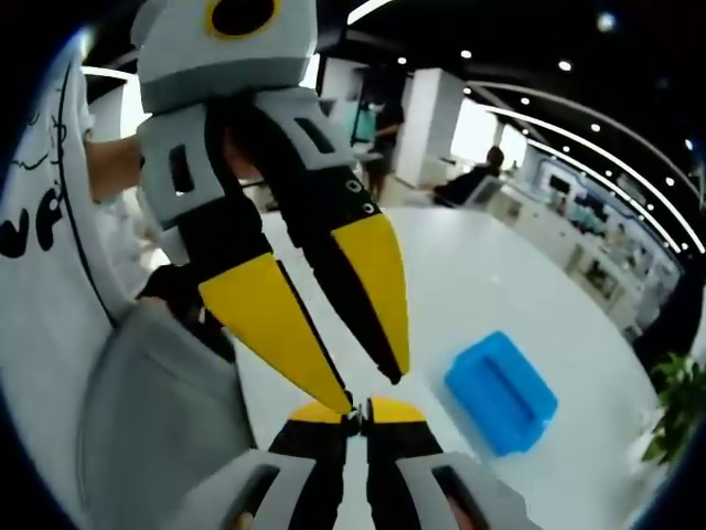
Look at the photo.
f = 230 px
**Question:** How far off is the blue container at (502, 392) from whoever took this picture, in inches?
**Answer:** Close to 11.2 in.

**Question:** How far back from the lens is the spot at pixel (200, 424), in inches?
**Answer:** Maybe 6.7 in.

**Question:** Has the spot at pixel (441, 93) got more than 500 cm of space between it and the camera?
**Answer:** no

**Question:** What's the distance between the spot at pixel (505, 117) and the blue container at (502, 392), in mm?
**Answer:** They're about 6067 mm apart.

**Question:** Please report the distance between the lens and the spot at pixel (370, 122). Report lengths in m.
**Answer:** Estimated at 1.418 m.

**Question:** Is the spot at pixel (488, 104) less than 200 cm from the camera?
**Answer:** no

